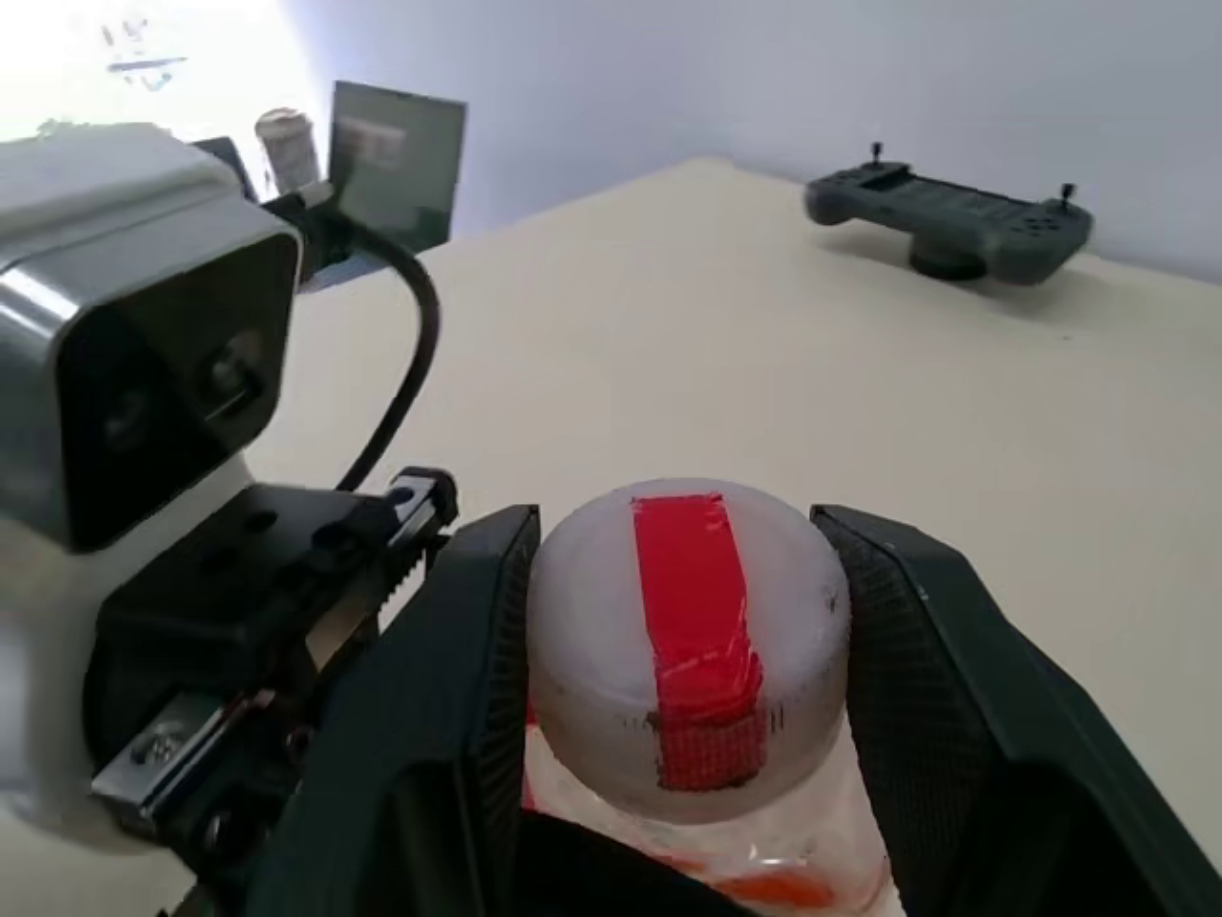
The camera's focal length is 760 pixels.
Would a ruler show the red-and-white taped cap as wider than 7.7 centimetres? Return a boolean. false
